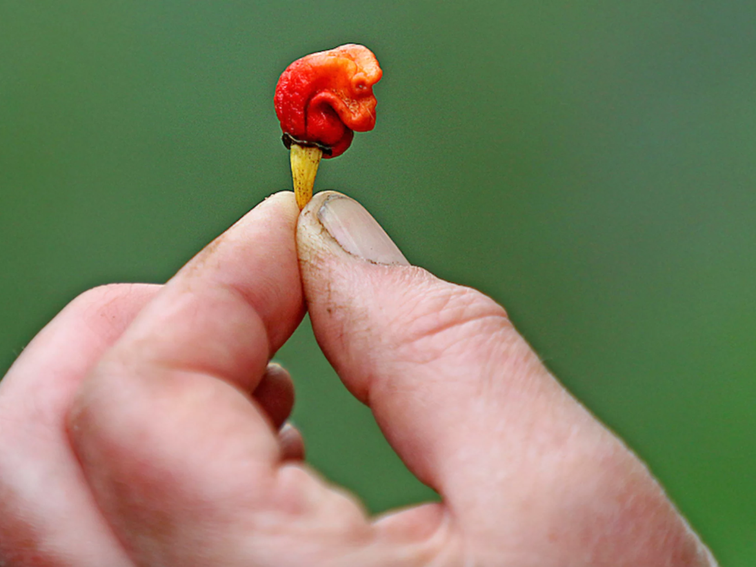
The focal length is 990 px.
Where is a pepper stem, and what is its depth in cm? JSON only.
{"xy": [304, 170], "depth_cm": 14.5}
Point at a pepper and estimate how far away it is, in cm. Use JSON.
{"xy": [324, 108], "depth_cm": 14.2}
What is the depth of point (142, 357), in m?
0.112
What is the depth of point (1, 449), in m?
0.121
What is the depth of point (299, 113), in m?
0.142
